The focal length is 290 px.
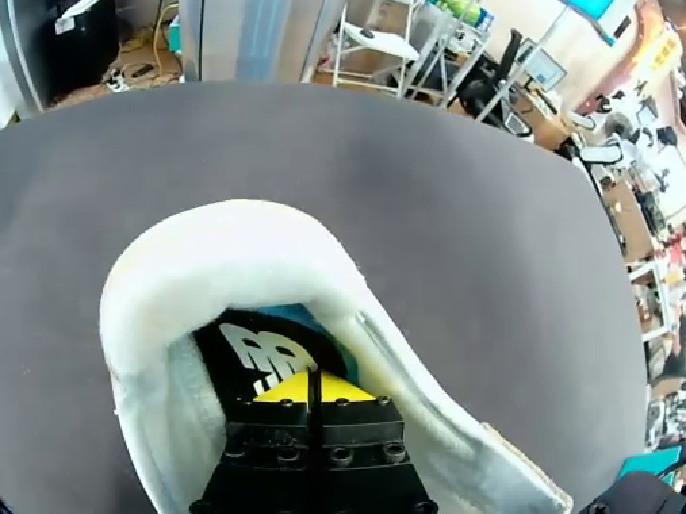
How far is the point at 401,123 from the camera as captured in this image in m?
0.27

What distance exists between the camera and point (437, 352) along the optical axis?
0.571 feet

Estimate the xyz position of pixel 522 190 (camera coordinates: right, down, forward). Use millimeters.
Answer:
(233, -85, 309)

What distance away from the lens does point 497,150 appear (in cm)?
32.7

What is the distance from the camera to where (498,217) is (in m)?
0.26

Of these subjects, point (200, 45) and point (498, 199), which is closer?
point (498, 199)

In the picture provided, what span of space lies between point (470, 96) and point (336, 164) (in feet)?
4.66

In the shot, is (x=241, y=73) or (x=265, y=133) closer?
(x=265, y=133)

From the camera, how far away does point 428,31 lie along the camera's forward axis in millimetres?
1316

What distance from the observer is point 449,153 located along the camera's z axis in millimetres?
274

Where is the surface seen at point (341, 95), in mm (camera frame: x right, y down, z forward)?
(2, -163, 257)

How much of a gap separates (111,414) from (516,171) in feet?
1.53

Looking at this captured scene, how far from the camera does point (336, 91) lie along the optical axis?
258 mm

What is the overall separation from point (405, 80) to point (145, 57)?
1712mm

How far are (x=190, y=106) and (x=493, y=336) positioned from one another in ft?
1.01

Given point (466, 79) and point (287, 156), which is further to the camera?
point (466, 79)

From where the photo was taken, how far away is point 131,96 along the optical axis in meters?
0.18
